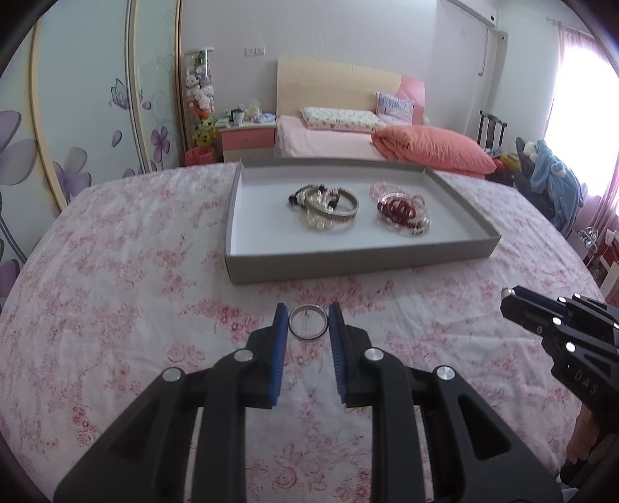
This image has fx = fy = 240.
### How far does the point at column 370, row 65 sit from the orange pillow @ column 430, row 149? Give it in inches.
53.1 in

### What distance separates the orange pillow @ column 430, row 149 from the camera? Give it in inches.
40.7 in

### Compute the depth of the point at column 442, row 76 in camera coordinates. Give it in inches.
67.7 in

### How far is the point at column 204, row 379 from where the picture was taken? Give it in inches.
2.7 in

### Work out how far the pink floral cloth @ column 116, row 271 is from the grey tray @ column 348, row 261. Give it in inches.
9.5 in

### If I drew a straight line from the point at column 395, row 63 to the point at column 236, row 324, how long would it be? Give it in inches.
100.1 in

